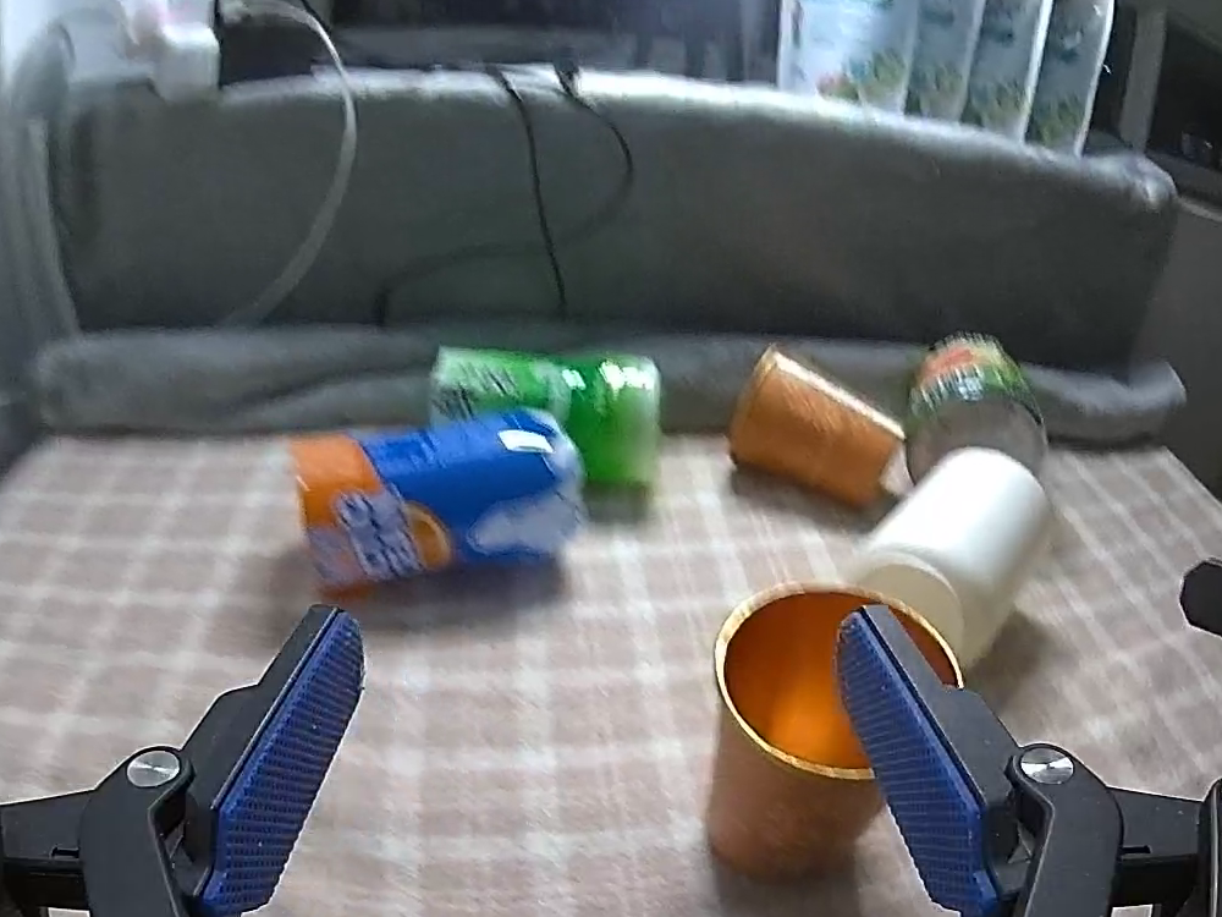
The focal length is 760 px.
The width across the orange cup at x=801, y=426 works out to 2.2in.
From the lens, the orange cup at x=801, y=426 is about 15.2in away.
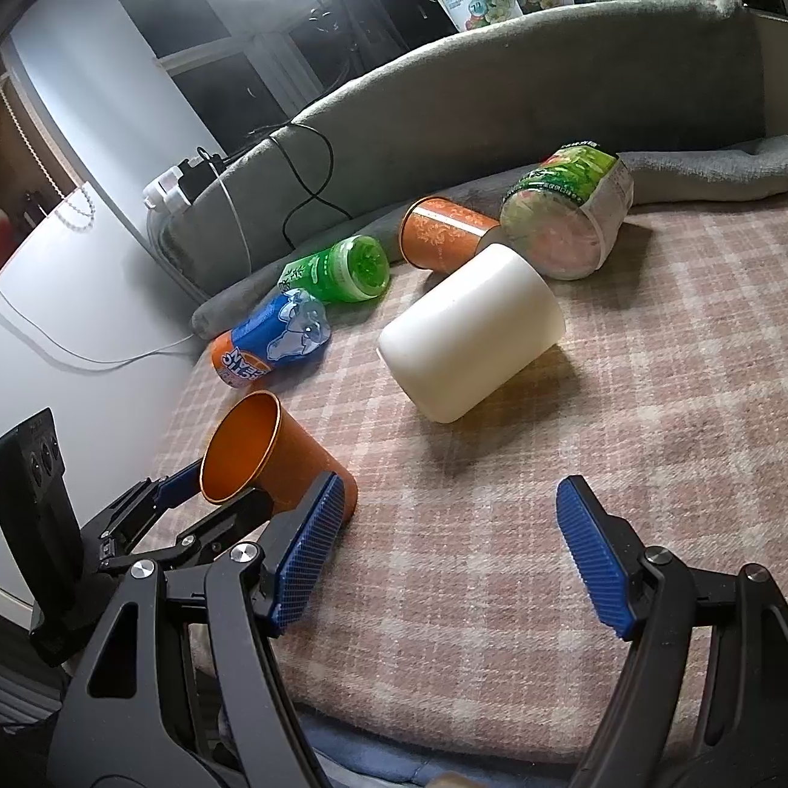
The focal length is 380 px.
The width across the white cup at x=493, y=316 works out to 2.6in.
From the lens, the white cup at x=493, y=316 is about 7.5in away.
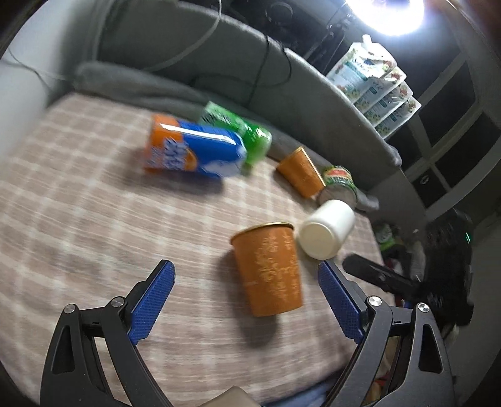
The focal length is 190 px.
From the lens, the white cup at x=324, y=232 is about 9.7in away.
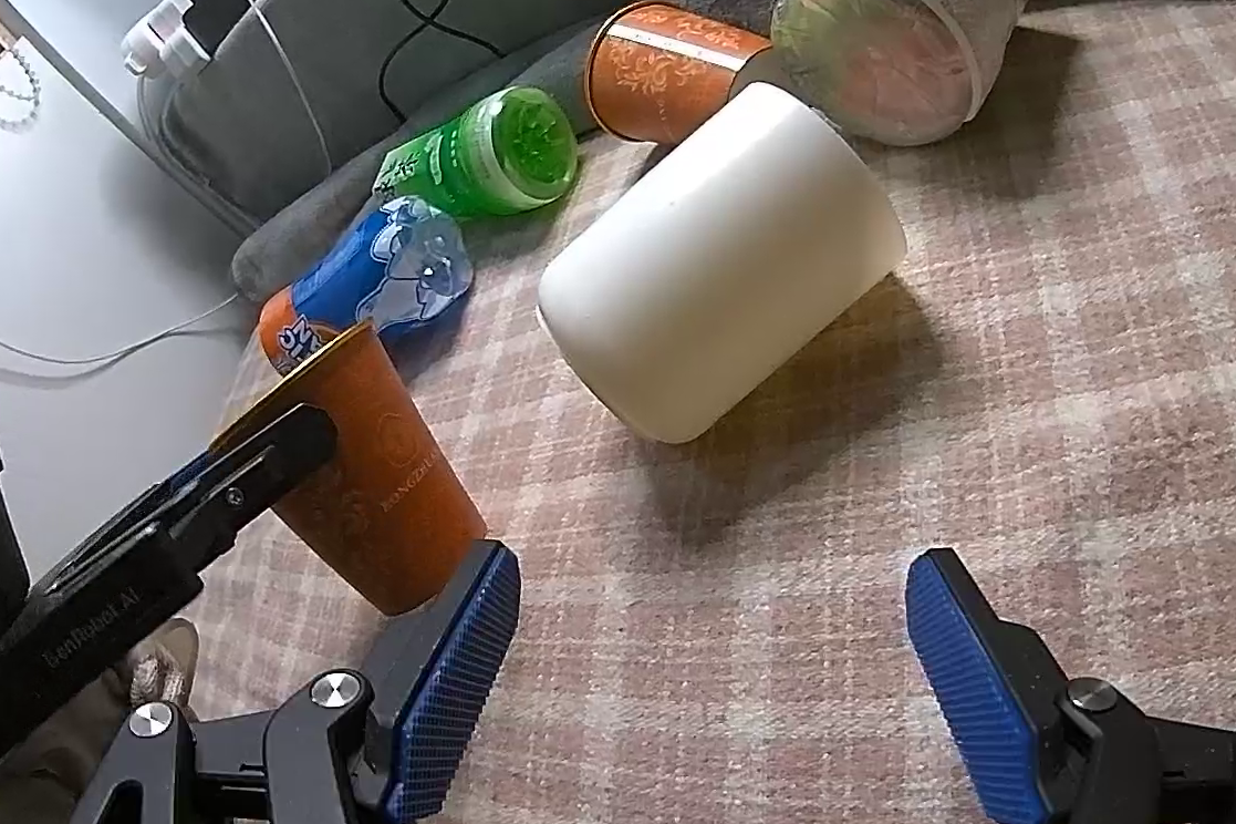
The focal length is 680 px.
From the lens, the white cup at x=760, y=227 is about 6.8in away.
